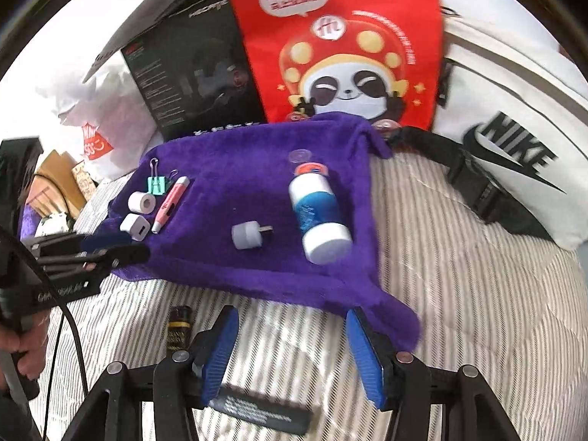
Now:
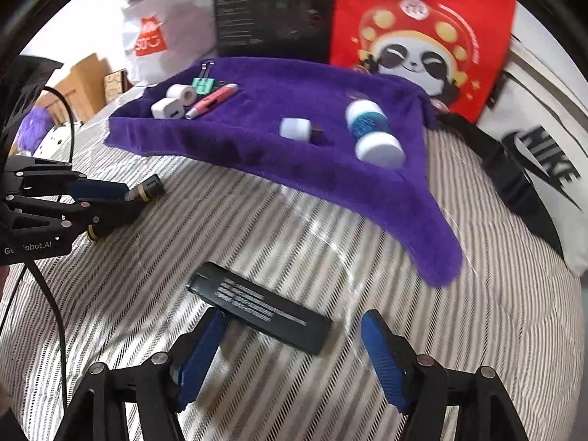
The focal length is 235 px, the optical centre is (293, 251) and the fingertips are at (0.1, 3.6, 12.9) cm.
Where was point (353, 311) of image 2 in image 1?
[328, 395]
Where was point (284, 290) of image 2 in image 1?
[273, 392]
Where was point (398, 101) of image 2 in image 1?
[343, 145]
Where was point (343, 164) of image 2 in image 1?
[295, 285]
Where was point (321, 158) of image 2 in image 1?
[276, 283]
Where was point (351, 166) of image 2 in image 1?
[301, 286]
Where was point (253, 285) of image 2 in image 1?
[248, 397]
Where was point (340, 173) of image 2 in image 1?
[295, 291]
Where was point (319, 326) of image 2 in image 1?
[301, 418]
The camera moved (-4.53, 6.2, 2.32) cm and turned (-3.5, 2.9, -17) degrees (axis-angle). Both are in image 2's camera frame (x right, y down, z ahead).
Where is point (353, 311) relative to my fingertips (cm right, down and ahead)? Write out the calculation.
Same point in image 1: (328, 395)
Lens distortion: significant, but it mostly cancels in the depth
With the camera's turn undone = (328, 395) rotated by (3.5, -2.9, 17) degrees = (275, 378)
Disparity in x = 275 - 353 = -78 px
Pixels from centre = 275 - 293 = -18 px
Depth = (focal length * move right - pixels from centre * move ahead) / disparity = (235 * (-4.53) - (-18) * 2.32) / (-78) = (-1064.55 - (-41.76)) / (-78) = -1022.79 / (-78) = 13.1 cm
Right of the camera ≈ 3.5 cm
Down from the camera ≈ 3.5 cm
From the fingertips = (right, down, depth) - fingertips = (3.5, 3.5, 13.1) - (0.1, 3.6, 12.9) = (3.4, -0.1, 0.2) cm
Between the fingers? maybe
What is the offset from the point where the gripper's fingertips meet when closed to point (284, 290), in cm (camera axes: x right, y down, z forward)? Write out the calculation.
Same point in image 1: (273, 392)
Lens distortion: too large to triangulate
Estimated depth ≈ 12.9 cm
Right of the camera = (x - centre x) * depth / focal length = (284 - 293) * 12.9 / 235 = -0.5 cm
Down from the camera = (y - centre y) * depth / focal length = (290 - 251) * 12.9 / 235 = 2.1 cm
From the fingertips = (right, down, depth) - fingertips = (-0.5, 2.1, 12.9) - (0.1, 3.6, 12.9) = (-0.6, -1.5, 0.0) cm
Between the fingers? maybe
